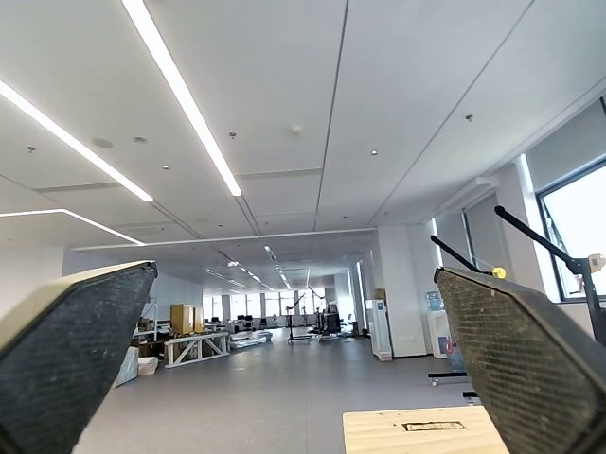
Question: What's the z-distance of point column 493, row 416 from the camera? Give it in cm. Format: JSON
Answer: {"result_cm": 7.3}

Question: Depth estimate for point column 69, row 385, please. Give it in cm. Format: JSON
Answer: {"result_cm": 6.7}

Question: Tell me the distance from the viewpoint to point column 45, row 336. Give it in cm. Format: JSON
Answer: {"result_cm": 6.1}

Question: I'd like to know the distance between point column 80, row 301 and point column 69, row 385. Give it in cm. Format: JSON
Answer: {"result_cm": 2.0}

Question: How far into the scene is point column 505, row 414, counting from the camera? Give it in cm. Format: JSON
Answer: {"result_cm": 6.9}

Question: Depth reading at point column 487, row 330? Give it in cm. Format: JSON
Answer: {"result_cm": 7.2}

